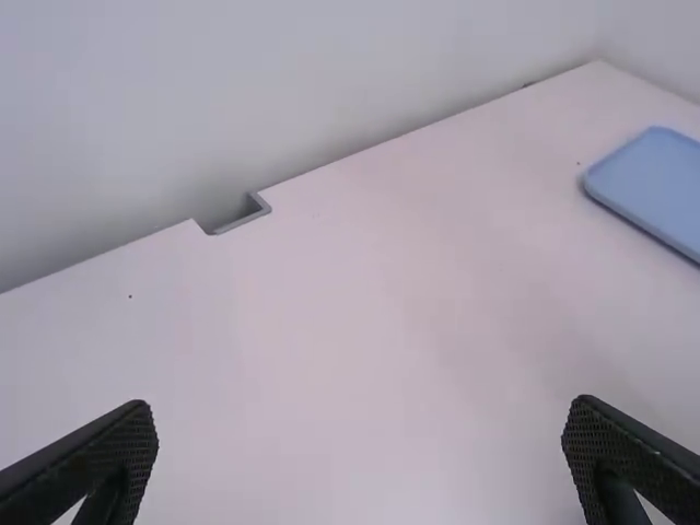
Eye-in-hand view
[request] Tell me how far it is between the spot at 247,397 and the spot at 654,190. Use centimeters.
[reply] around 53.2cm
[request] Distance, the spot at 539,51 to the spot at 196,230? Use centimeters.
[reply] around 61.0cm
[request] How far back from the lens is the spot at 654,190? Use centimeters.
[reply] around 52.3cm
